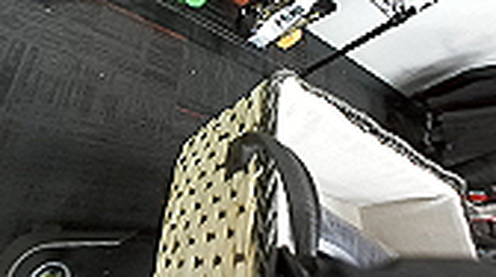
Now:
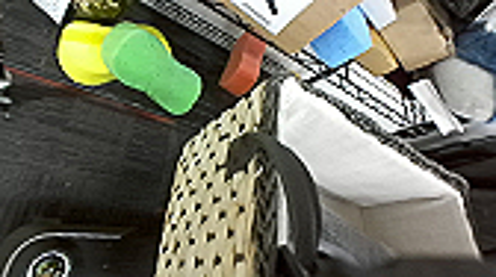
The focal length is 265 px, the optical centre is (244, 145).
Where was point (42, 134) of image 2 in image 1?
[15, 210]
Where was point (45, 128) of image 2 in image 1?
[18, 203]
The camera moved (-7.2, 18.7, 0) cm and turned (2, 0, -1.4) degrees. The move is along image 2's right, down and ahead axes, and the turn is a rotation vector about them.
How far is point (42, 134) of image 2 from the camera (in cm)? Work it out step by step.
Match in image 1: (15, 210)
Lens distortion: small
Without the rotation = (15, 210) rotated by (-2, 0, 1.4) degrees = (11, 214)
Shift in y = 214 - 134 = 80 px
Pixels from centre = 214 - 145 = 69 px
Depth = (focal length * move down - pixels from centre * move ahead) / shift = (265 * 18.7 - 69 * 0) / 80 = (4955.5 - 0) / 80 = 4955.5 / 80 = 61.9 cm
